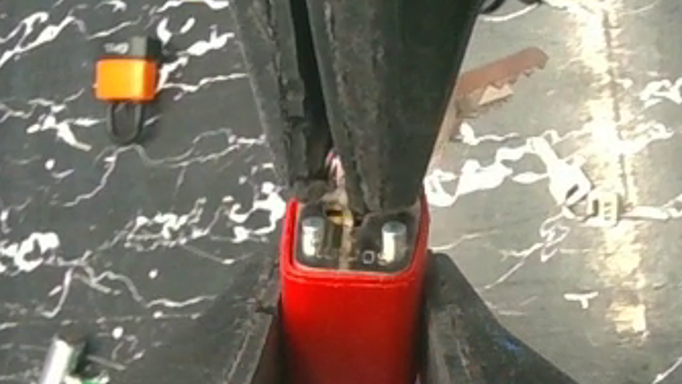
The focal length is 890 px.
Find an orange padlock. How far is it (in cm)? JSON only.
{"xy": [127, 70], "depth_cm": 58.7}
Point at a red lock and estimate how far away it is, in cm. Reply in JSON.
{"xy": [350, 301], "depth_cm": 10.9}
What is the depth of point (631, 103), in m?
0.453
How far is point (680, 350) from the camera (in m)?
0.429
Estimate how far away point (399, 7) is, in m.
0.094
